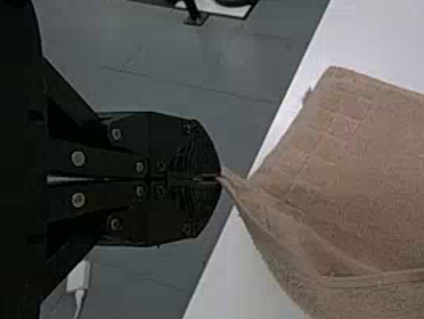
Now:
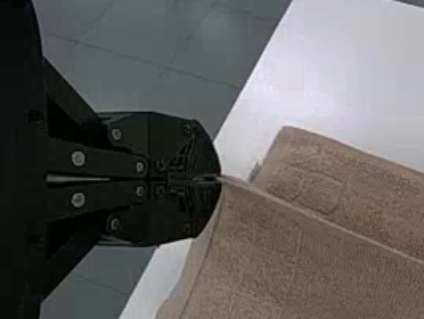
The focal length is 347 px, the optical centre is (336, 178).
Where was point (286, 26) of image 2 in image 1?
[331, 15]
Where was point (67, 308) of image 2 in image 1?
[121, 302]
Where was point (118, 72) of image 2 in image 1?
[157, 95]
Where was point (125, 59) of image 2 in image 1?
[162, 83]
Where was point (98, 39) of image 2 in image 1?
[138, 67]
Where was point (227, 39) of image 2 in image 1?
[252, 60]
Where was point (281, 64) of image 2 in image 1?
[331, 41]
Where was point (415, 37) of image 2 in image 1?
out of view
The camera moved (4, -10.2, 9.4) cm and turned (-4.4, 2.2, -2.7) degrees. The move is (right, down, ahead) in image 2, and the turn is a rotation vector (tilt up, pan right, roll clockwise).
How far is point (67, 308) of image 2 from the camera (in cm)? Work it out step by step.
Match in image 1: (121, 302)
Lens distortion: small
With the camera's turn undone = (121, 302) rotated by (4.4, -2.2, 2.7) degrees = (102, 265)
Shift in y = 265 - 308 = -43 px
Pixels from centre = 265 - 178 = 87 px
Depth = (focal length * move down - pixels from centre * move ahead) / shift = (347 * (-10.2) - 87 * 9.4) / (-43) = (-3539.4 - 817.8) / (-43) = -4357.2 / (-43) = 101.3 cm
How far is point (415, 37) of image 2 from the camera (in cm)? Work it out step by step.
Match in image 1: out of view, so can't triangulate
Depth ≈ 36.1 cm
